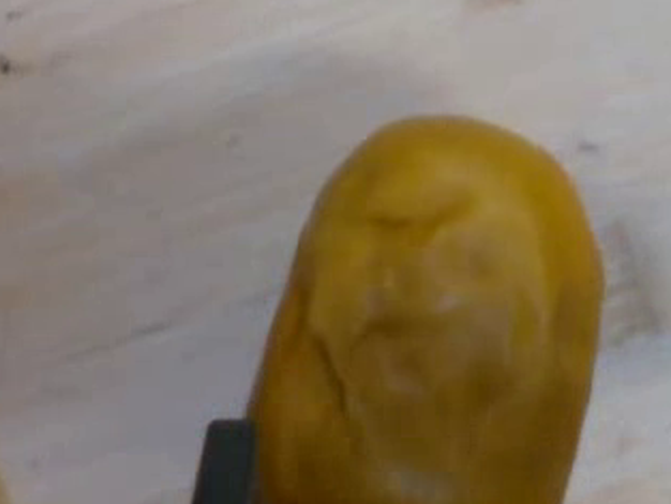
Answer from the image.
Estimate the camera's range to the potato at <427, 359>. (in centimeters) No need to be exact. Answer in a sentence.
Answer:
In camera coordinates, the potato at <427, 359> has a depth of 20 cm.
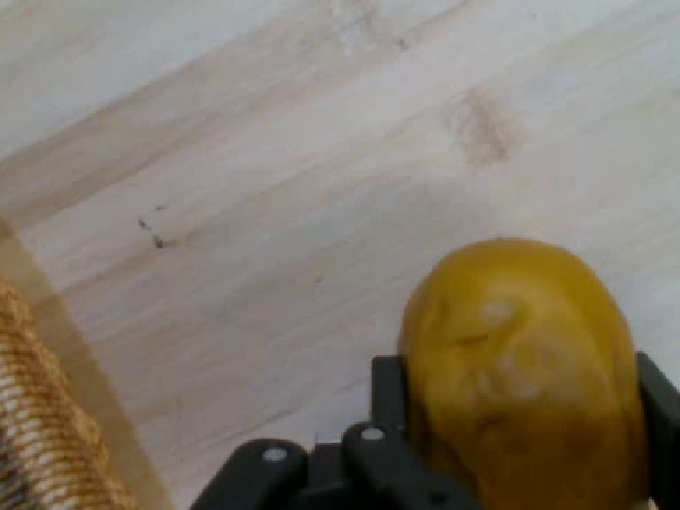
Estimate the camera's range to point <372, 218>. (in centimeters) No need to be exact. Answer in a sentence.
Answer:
In camera coordinates, point <372, 218> has a depth of 25 cm.
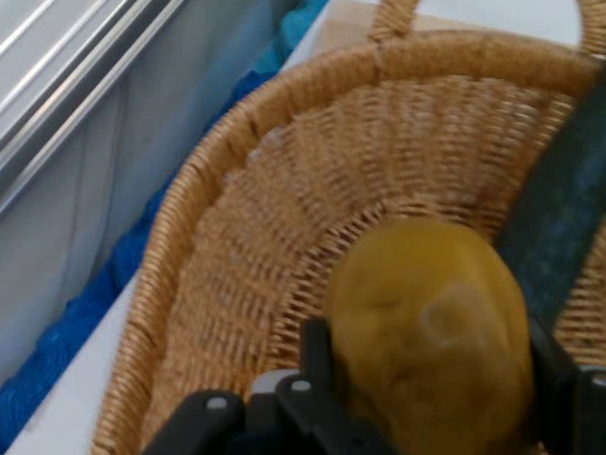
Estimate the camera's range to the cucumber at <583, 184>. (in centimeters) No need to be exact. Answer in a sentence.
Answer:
In camera coordinates, the cucumber at <583, 184> has a depth of 29 cm.
